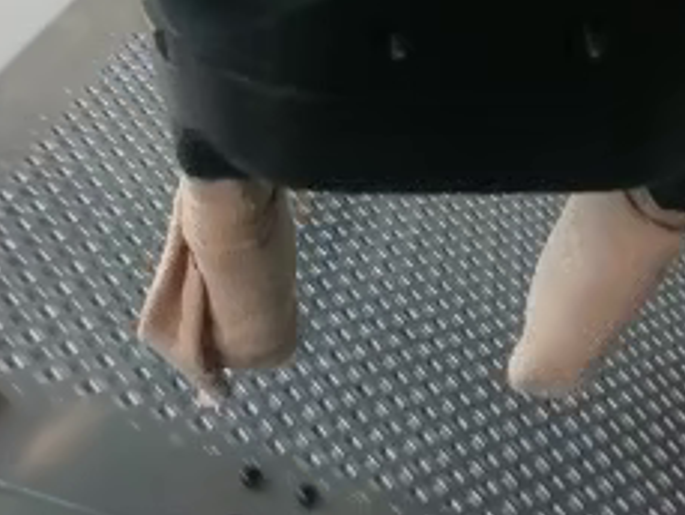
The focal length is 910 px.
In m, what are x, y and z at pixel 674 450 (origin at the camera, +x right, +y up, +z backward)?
(0.208, -0.121, -0.564)

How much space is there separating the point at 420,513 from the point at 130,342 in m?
0.181

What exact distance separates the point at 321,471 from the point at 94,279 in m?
0.173

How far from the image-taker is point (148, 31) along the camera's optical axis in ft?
2.483

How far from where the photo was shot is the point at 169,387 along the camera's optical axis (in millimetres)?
482

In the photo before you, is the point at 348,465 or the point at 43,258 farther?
the point at 43,258

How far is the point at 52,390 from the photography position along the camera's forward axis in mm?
460

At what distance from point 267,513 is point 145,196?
0.245 m

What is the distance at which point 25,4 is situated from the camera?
1.604m

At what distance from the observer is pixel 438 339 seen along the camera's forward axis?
1.894 feet

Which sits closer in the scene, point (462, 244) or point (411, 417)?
point (411, 417)

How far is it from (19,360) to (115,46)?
0.337 m

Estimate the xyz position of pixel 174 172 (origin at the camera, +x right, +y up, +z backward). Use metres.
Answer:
(-0.114, 0.058, -0.626)

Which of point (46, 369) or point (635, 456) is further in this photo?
point (635, 456)

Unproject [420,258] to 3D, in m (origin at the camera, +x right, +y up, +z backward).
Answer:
(0.055, -0.001, -0.636)

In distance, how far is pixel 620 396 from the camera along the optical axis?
0.587 m

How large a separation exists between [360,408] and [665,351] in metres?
0.255

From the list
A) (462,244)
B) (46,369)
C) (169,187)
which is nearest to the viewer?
(46,369)

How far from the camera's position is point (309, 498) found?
452mm

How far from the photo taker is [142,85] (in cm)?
69.5

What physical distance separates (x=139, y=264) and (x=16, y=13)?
1237 millimetres

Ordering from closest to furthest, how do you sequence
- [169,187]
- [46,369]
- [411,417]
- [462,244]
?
1. [46,369]
2. [411,417]
3. [169,187]
4. [462,244]

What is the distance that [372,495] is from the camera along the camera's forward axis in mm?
469
